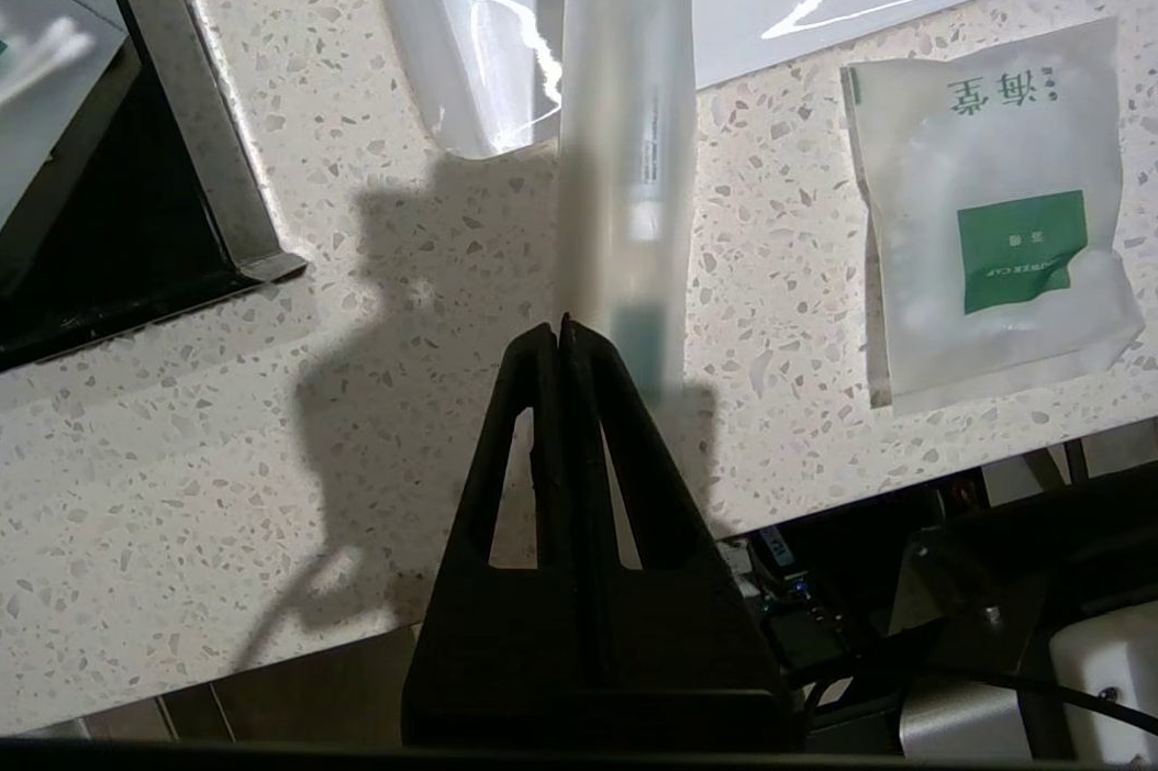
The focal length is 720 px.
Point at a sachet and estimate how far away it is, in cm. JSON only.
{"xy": [992, 215], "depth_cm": 17.9}
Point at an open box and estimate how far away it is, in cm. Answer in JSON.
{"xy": [225, 189], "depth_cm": 17.6}
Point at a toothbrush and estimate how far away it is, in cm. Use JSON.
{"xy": [627, 167], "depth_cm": 18.7}
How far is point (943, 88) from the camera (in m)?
0.181
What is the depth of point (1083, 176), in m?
0.176
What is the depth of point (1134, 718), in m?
0.277
